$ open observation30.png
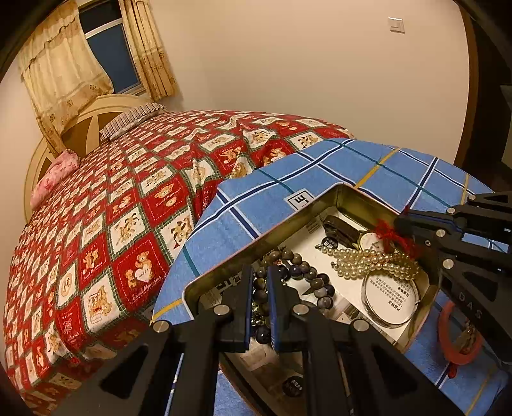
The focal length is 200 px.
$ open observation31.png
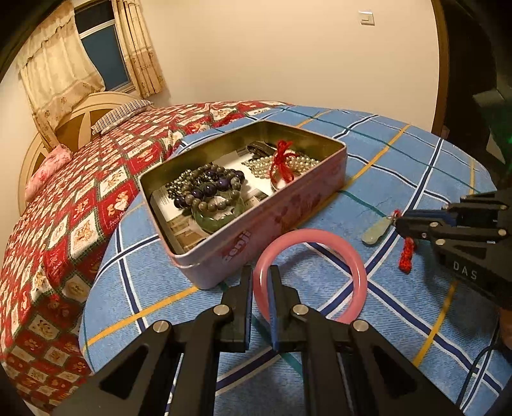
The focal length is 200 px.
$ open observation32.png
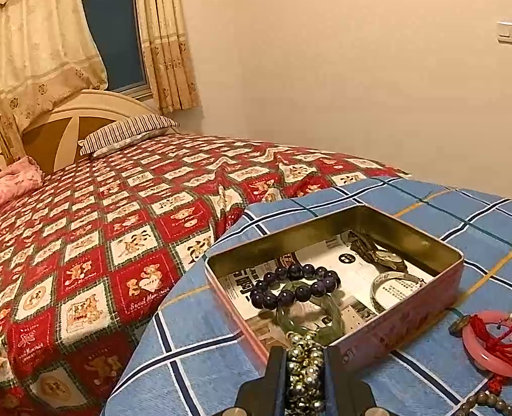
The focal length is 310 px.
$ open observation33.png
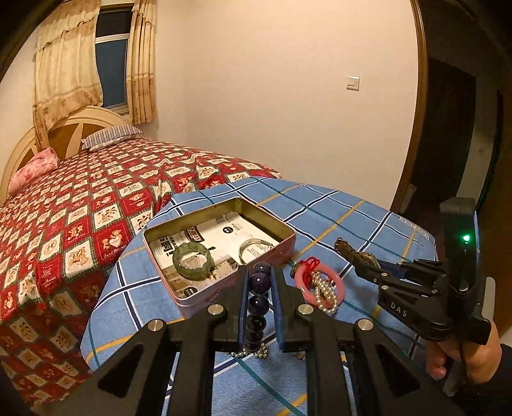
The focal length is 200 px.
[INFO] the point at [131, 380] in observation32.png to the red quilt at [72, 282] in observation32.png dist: 261 millimeters
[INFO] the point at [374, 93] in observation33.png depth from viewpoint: 895 millimeters
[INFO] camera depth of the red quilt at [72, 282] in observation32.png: 404 millimeters
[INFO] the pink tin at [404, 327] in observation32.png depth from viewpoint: 205 millimeters
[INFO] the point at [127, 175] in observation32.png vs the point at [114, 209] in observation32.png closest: the point at [114, 209] in observation32.png
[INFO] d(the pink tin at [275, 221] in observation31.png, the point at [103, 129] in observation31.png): 1911 millimeters
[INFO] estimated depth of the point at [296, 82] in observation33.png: 1185 millimeters
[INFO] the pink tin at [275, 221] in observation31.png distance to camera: 157 millimeters
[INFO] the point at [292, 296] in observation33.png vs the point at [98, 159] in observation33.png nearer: the point at [292, 296] in observation33.png
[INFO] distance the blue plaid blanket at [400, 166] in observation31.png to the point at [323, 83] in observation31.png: 1250 millimeters
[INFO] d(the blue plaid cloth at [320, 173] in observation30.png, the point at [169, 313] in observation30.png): 274 millimeters
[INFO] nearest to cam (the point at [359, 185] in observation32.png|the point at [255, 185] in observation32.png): the point at [359, 185] in observation32.png
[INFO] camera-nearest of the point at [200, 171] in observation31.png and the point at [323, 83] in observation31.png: the point at [200, 171] in observation31.png
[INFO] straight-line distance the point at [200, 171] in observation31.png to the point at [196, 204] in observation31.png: 50 millimeters
